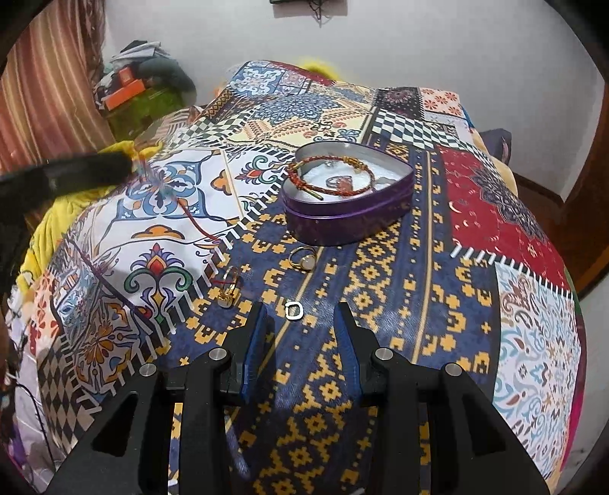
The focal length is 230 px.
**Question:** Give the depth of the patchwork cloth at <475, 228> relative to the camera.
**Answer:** Looks like 145 mm.

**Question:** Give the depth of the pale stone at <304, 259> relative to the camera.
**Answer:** Looks like 152 mm.

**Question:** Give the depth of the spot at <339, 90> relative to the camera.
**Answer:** Looks like 572 mm.

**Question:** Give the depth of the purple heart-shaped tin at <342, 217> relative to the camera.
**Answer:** Looks like 139 mm.

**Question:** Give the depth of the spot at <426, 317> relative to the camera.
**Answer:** Looks like 110 mm.

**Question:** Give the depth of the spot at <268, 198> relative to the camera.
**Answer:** Looks like 201 mm.

